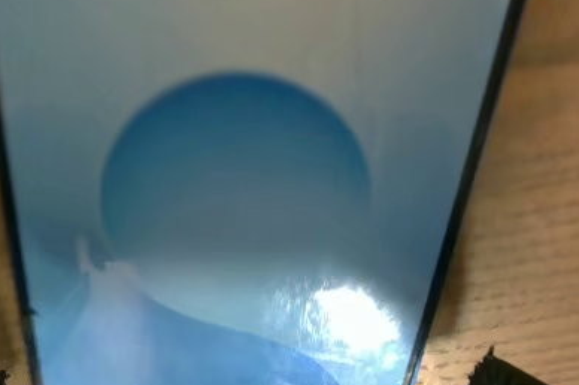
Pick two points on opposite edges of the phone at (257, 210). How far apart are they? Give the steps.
Real span: about 8.3 cm
Edges: (5, 210), (461, 210)
Span in the image = 461 - 5 = 456 px
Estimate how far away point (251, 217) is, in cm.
8.5
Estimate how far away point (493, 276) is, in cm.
9.7
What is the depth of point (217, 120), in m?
0.08
